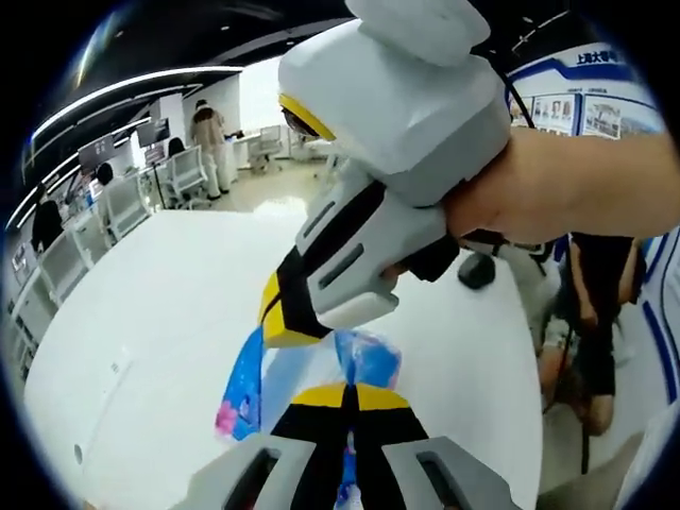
<question>Distance of the point at (393, 171) relative to the point at (434, 354) in m?</question>
<answer>0.246</answer>
<question>Distance of the point at (292, 147) relative to the point at (525, 338) in m?</question>
<answer>4.478</answer>
<question>Distance of the point at (270, 333) relative to the point at (157, 264) in m?</question>
<answer>0.485</answer>
<question>Give me the depth of the point at (393, 171). Use m.</question>
<answer>0.060</answer>
<question>Is the gap between the camera and the point at (157, 264) smaller than 0.29 metres?</question>
<answer>No</answer>
<question>Give me the depth of the point at (434, 354). Use m.</question>
<answer>0.253</answer>
<question>Checking: how far is the point at (270, 333) from my camera right now in m?</question>
<answer>0.115</answer>
<question>What distance is the point at (525, 338) from the camera at in m?</question>
<answer>0.261</answer>
